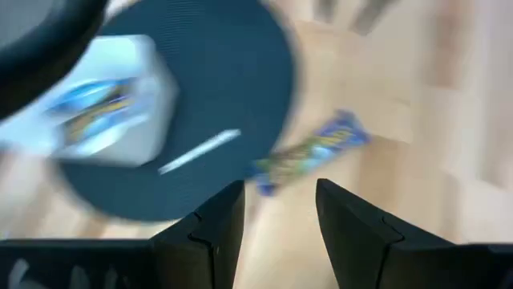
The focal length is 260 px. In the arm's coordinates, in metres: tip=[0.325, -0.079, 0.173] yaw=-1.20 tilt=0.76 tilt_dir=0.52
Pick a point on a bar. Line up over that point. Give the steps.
Bar: pixel (313, 151)
Going straight down, the gripper lands at: (293, 231)
Offset right in the image ≈ 0.028 m
Offset up in the image ≈ 0.088 m
Image right, in the arm's axes = (cos(yaw), sin(yaw)) = (cos(-1.20), sin(-1.20)) = (0.362, -0.932)
Image up, in the arm's axes = (-sin(yaw), cos(yaw)) = (0.932, 0.362)
Move = offset right · image right + offset up · image up = 0.028 · (0.362, -0.932) + 0.088 · (0.932, 0.362) = (0.092, 0.006) m
Goal = tip + move = (0.325, -0.079) + (0.092, 0.006) = (0.417, -0.073) m
Length of the move = √(0.092² + 0.006²) = 0.092 m
Already lined up (within 0.02 m)? 0.092 ≥ 0.02, so no
